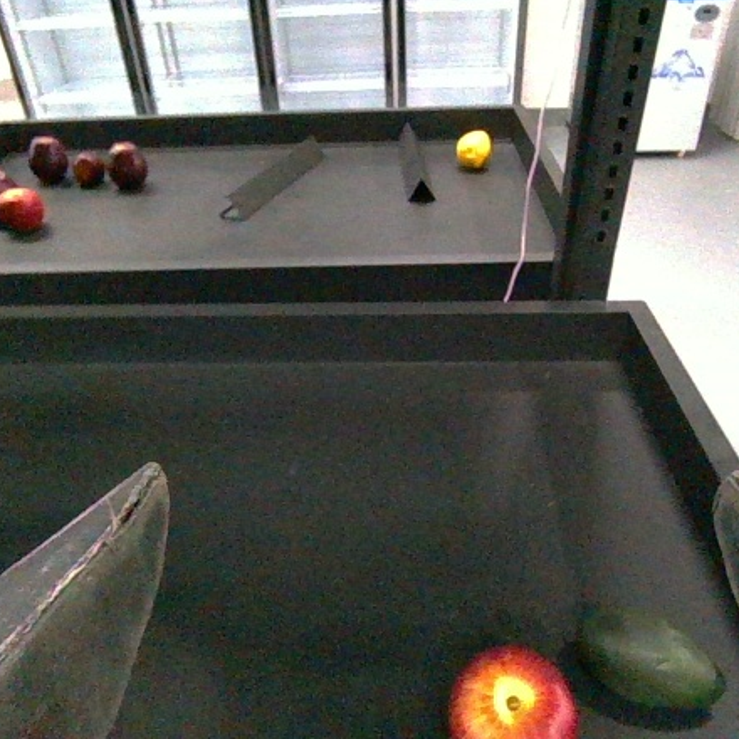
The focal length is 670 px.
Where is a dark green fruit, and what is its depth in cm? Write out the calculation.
Location: (652, 657)
Edges: (621, 698), (672, 627)
Size in pixels = √((672 - 621)² + (698 - 627)²) = 87 px
True size ≈ 6.0 cm
Depth = focal length × true size / size in pixels = 670 × 6.0 / 87 = 46.2 cm
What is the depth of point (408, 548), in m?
0.587
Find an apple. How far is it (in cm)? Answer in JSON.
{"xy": [513, 697], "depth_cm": 40.7}
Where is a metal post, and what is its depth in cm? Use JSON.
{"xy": [613, 116], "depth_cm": 67.8}
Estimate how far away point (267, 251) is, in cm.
106.6
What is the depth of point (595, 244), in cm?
76.6
